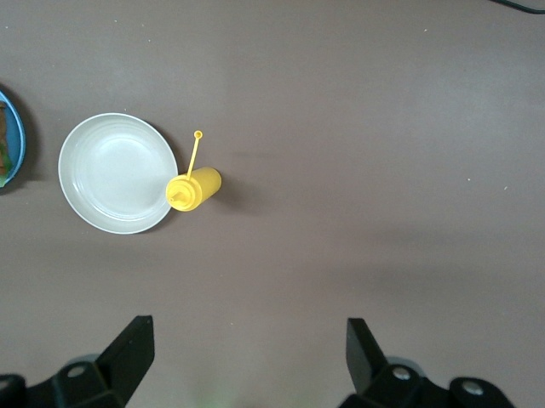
Q1. Looking down from my wrist, is the yellow squeeze bottle at pixel (190, 189) off to my left? Reply YES or NO.
A1. YES

Q2. In the wrist-mounted camera's picture, how far above or below the tool's aim does the yellow squeeze bottle at pixel (190, 189) appear in cm?
A2. 5.1 up

Q3. How far past the fingertips, in the pointing direction, is the yellow squeeze bottle at pixel (190, 189) in cm? Number only.
A3. 25.2

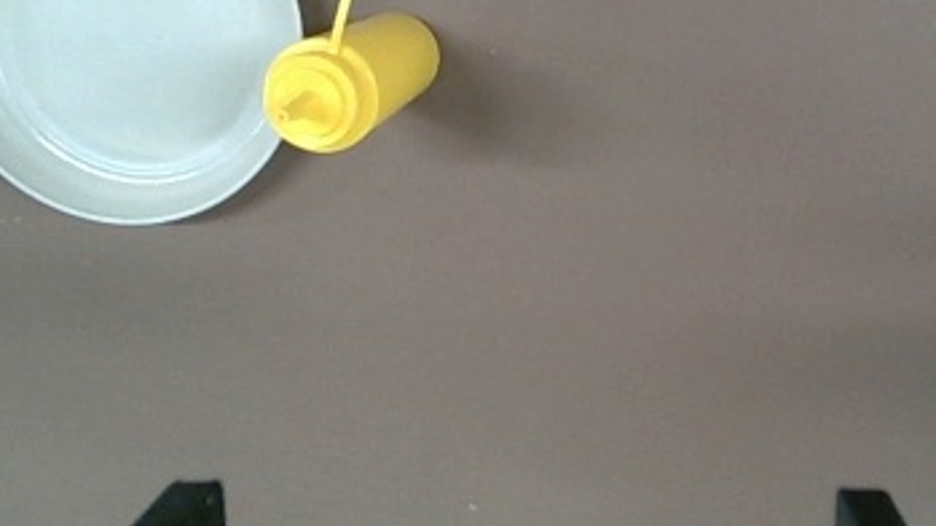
Q4. Looking down from my wrist, is the yellow squeeze bottle at pixel (341, 81) off to my left? Reply YES or NO.
A4. YES

Q5. In the wrist-mounted camera's picture, how far above or below the tool's aim does the yellow squeeze bottle at pixel (341, 81) appear in cm?
A5. 5.1 up

Q6. How far past the fingertips, in the pointing direction, is the yellow squeeze bottle at pixel (341, 81) in cm? Number only.
A6. 25.5

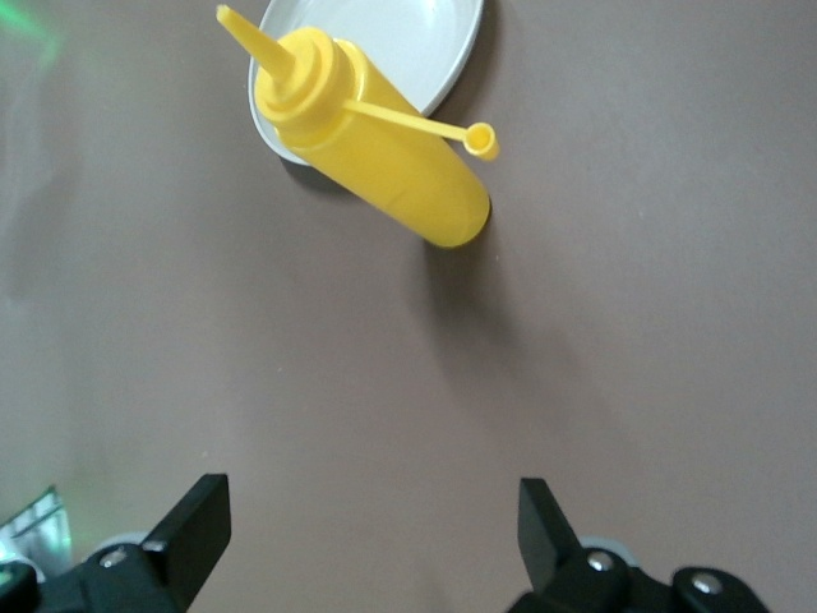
Q7. Looking down from my wrist, is the yellow squeeze bottle at pixel (333, 109) off to my left? Reply YES or NO.
A7. YES

Q8. In the wrist-mounted camera's picture, how far above or below the tool's aim does the yellow squeeze bottle at pixel (333, 109) appear in cm?
A8. 13.1 up

Q9. How far past the fingertips, in the pointing direction, is the yellow squeeze bottle at pixel (333, 109) in cm? Number only.
A9. 3.7

